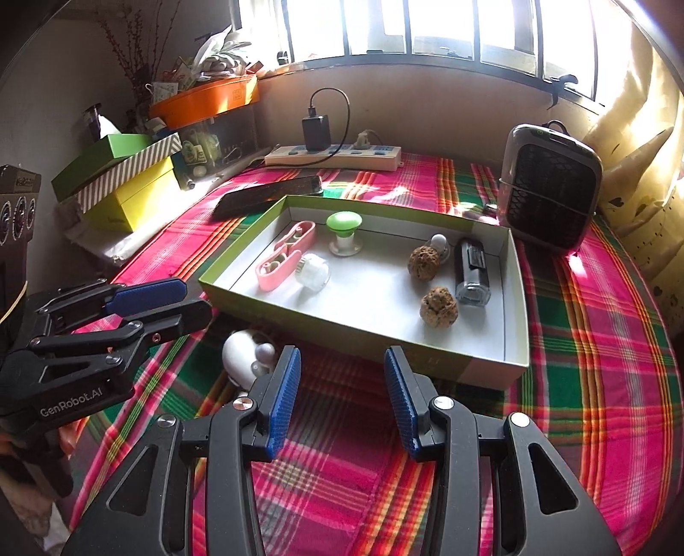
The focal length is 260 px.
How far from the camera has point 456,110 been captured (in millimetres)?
402

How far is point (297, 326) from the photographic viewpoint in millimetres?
174

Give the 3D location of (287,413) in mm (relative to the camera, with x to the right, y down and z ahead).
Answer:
(-19, 46, 87)

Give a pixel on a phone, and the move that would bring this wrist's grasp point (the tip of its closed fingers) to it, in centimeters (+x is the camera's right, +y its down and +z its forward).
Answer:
(265, 195), offset (-10.7, -16.7, 21.9)

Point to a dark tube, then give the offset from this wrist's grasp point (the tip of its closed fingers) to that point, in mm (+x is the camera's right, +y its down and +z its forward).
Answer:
[472,271], offset (105, -49, 62)

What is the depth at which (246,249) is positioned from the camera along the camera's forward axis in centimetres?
24.0

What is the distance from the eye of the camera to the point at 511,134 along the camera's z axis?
0.201m

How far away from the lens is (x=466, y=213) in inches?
11.42

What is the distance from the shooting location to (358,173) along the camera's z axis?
39.8 centimetres

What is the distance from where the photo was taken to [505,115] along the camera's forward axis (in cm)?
36.0

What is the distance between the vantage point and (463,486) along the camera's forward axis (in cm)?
4.3

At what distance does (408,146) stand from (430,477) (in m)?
0.571

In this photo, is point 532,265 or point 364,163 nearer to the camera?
point 532,265

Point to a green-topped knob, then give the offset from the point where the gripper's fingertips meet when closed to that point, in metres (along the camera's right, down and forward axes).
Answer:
(344, 233), offset (0.003, -0.086, 0.110)

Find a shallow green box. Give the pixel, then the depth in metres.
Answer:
(342,337), 0.162 metres

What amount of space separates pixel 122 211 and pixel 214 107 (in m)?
0.277

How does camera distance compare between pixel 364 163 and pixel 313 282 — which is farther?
pixel 364 163

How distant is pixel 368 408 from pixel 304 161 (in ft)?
1.407

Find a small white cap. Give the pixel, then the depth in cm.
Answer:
[311,271], 20.5 cm

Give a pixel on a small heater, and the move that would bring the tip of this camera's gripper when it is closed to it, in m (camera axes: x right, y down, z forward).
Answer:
(551, 192), offset (0.213, -0.132, 0.060)

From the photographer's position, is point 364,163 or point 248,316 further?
point 364,163

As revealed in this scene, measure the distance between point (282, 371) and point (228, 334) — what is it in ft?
0.403

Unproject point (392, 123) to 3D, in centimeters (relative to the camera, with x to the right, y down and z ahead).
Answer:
(11.3, -34.9, 47.8)
